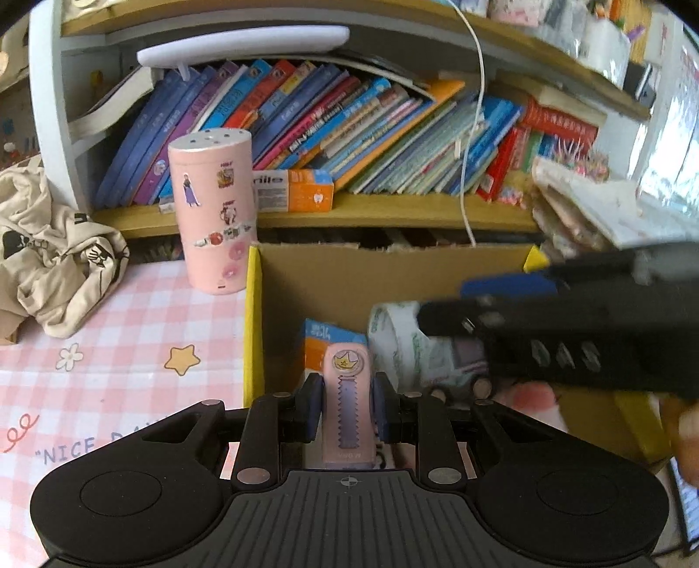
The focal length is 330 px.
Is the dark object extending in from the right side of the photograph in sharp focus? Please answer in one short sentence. No, the dark object on the right is blurred.
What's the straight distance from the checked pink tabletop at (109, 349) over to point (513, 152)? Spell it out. sixty-two centimetres
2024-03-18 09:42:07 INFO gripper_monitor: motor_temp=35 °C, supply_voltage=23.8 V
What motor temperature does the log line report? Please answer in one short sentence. The reported motor temperature is 35 °C.
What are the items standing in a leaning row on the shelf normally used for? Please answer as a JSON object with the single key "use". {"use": "reading"}
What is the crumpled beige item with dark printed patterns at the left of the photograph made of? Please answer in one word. Fabric
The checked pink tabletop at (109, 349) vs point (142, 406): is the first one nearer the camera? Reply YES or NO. NO
